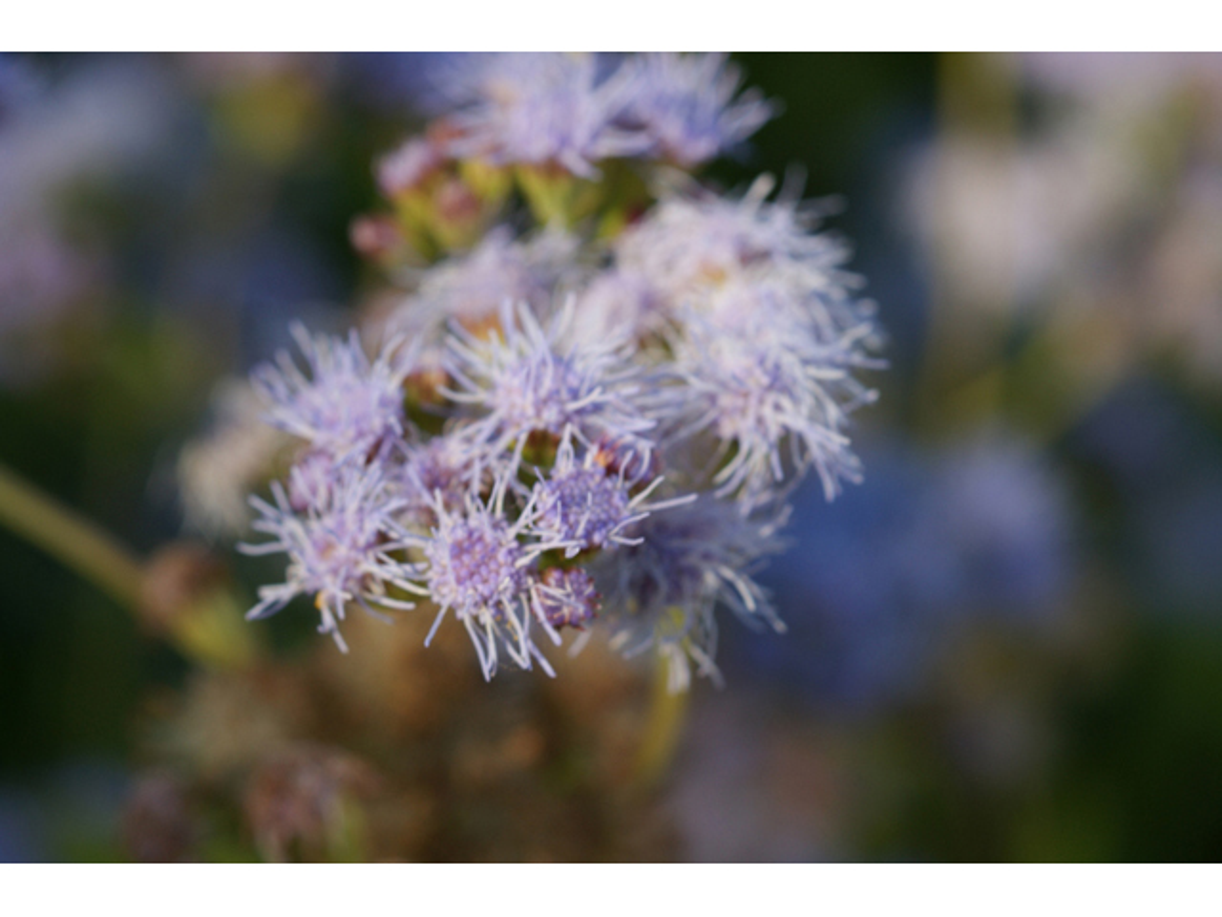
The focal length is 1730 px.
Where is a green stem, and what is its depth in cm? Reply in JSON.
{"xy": [661, 728], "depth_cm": 8.9}
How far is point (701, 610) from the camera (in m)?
0.079
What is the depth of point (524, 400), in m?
0.075
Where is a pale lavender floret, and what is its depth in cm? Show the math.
Position in the image: (745, 253)
Edges: (625, 232), (858, 277)
Apparent size = sqrt((858 - 625)^2 + (277 - 232)^2) = 237 px
True size ≈ 1.2 cm
Depth = focal length * true size / apparent size = 1730 * 1.2 / 237 = 8.8 cm
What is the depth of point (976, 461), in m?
0.126
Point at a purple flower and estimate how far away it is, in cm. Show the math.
Position in the image: (770, 396)
Edges: (720, 291), (829, 497)
Apparent size = sqrt((829 - 720)^2 + (497 - 291)^2) = 233 px
True size ≈ 1.1 cm
Depth = focal length * true size / apparent size = 1730 * 1.1 / 233 = 8.2 cm
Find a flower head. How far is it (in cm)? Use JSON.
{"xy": [547, 383], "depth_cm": 7.5}
